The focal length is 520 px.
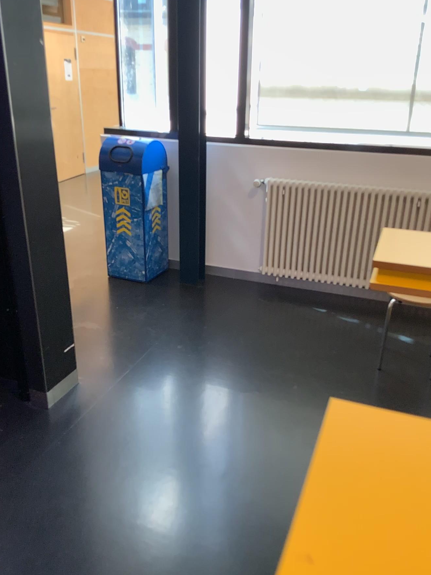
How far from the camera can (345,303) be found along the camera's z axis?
3.78m

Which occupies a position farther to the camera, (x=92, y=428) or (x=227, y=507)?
(x=92, y=428)

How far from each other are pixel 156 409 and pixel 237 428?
16.7 inches

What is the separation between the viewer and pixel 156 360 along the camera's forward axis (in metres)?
3.03

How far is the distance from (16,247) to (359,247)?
95.1 inches

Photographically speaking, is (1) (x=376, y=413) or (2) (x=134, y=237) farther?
(2) (x=134, y=237)

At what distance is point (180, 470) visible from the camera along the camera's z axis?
2.19 m

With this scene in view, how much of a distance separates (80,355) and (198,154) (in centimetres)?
163

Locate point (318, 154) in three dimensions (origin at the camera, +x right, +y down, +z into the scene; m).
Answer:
(0.73, -0.95, 3.68)

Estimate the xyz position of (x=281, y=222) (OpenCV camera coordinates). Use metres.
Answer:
(0.50, -0.49, 3.89)

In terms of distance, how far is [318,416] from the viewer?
2.53 m

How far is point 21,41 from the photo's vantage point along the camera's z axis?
2.02 metres

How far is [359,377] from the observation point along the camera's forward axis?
2883 millimetres

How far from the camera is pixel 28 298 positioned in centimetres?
235

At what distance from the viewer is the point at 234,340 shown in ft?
10.7

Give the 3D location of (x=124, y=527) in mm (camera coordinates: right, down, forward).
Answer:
(-333, 875, 1908)

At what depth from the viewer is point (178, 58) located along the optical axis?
11.5ft

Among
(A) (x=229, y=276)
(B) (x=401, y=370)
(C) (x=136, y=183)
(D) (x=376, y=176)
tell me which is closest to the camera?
(B) (x=401, y=370)

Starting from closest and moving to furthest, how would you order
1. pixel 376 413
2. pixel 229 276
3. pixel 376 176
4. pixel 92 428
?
pixel 376 413, pixel 92 428, pixel 376 176, pixel 229 276

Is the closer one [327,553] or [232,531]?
[327,553]

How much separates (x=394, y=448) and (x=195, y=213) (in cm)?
304

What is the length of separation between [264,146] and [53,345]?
7.14ft

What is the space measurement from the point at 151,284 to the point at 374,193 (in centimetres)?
180
